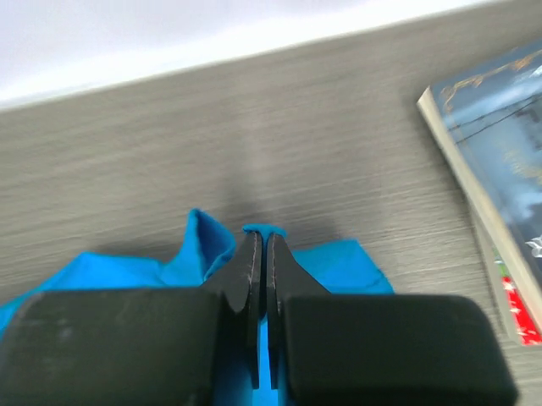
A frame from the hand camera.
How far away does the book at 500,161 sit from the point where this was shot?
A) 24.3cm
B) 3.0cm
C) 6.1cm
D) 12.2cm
A) 24.3cm

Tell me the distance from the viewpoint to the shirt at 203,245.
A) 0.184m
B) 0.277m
B) 0.277m

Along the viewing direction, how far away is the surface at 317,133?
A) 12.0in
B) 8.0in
A) 12.0in

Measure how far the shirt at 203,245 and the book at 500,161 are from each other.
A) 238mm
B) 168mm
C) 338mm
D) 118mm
A) 238mm

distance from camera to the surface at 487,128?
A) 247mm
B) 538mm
A) 247mm

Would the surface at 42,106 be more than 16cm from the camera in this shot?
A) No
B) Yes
B) Yes

